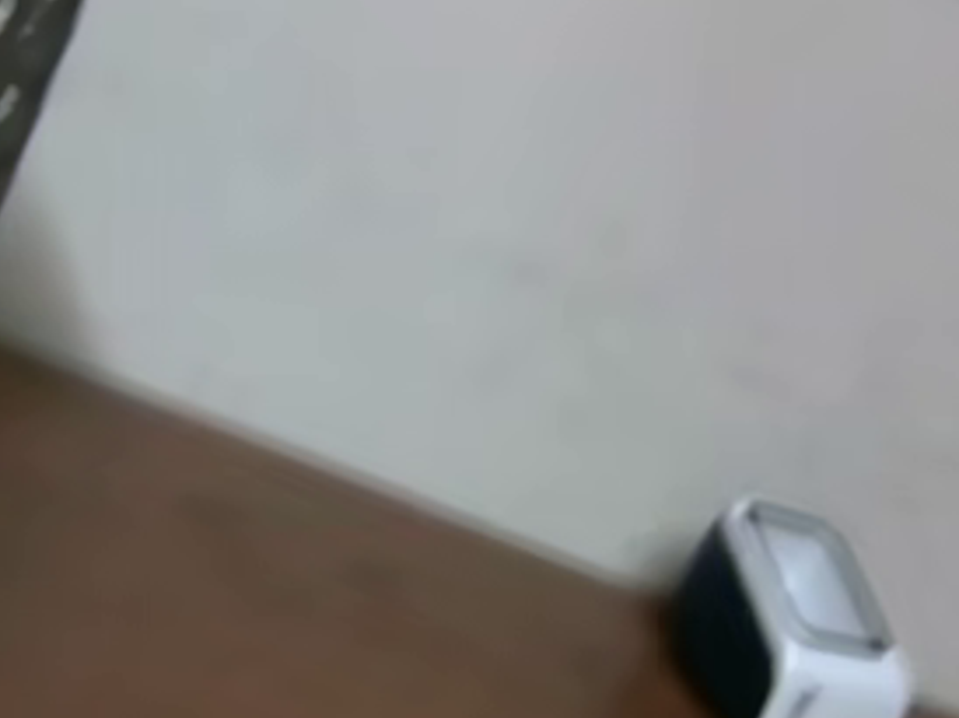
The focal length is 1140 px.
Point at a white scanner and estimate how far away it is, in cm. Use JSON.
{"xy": [792, 639], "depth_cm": 52.7}
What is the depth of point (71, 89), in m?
0.555
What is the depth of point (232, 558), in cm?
51.0
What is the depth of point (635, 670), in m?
0.582
